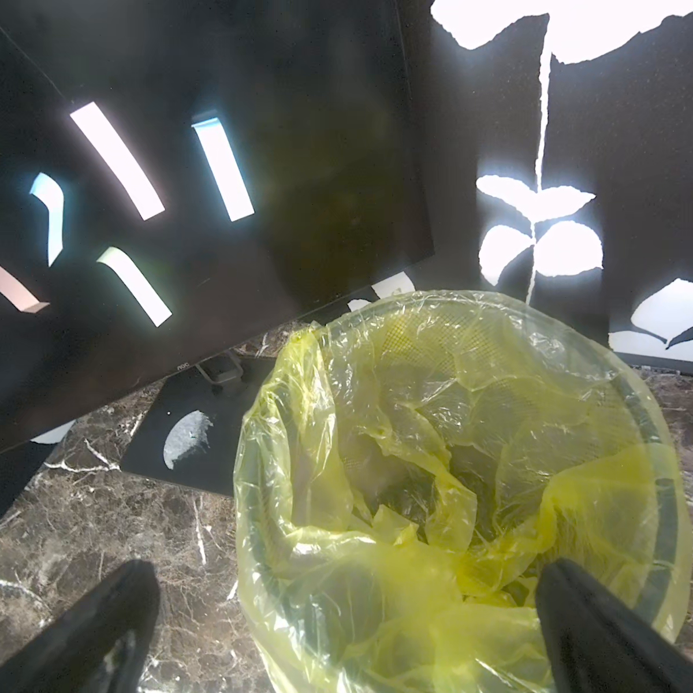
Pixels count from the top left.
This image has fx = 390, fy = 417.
Compared with the fingertips, the yellow bag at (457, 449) sits off to the side by 11.9 centimeters to the right.
Along where the gripper points, the separation between its tips and the yellow bag is 26.4 centimeters.
